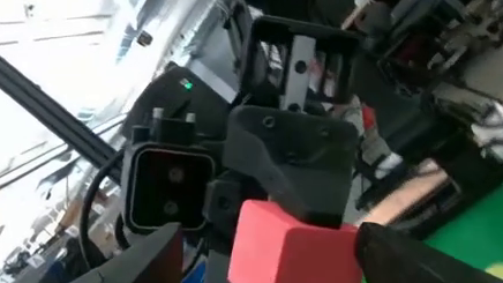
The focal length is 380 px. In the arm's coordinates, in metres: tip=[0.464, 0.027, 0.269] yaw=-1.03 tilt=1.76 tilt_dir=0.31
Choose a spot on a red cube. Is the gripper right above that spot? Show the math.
Red cube: at (293, 260)
Spot straight below the gripper: (271, 237)
Gap right in the picture ≈ -0.001 m
Gap up in the picture ≈ -0.007 m
Picture right, in the arm's axes = (cos(yaw), sin(yaw)) = (cos(-1.03), sin(-1.03)) = (0.515, -0.857)
Picture up, in the arm's axes = (-sin(yaw), cos(yaw)) = (0.857, 0.515)
Move = gap right × picture right + gap up × picture up = -0.001 × (0.515, -0.857) + (-0.007) × (0.857, 0.515) = (-0.007, -0.003) m
Goal = tip + move = (0.464, 0.027) + (-0.007, -0.003) = (0.457, 0.024) m
Length of the move = √((-0.007)² + (-0.003)²) = 0.008 m
Lined up (within 0.02 m)? 0.008 < 0.02, so yes
